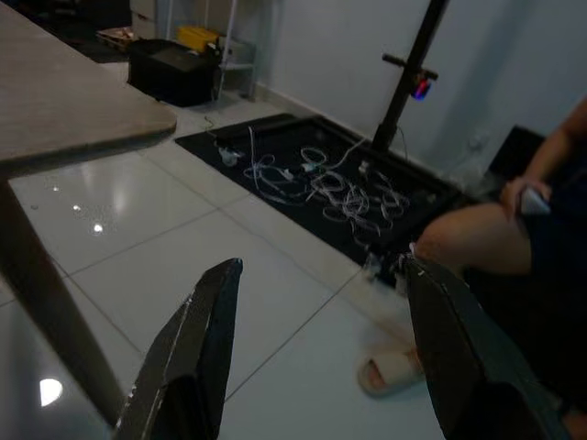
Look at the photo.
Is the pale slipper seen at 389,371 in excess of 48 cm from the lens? yes
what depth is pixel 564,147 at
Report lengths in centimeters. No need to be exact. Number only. 86
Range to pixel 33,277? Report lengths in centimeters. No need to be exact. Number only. 33
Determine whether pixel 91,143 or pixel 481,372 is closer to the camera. pixel 481,372
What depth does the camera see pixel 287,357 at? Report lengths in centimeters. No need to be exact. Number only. 92
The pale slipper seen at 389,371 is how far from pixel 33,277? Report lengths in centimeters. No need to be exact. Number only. 81
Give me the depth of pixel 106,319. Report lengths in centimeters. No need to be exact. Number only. 89
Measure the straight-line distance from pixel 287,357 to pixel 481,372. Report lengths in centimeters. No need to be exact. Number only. 91
